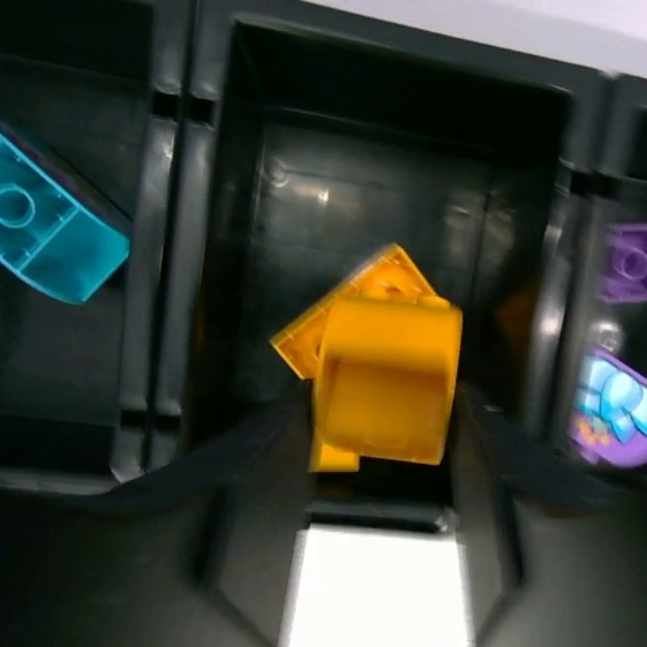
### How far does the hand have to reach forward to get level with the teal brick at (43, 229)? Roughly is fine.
about 5 centimeters

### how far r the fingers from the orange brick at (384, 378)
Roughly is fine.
about 2 centimeters

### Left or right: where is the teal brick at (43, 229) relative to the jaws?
left

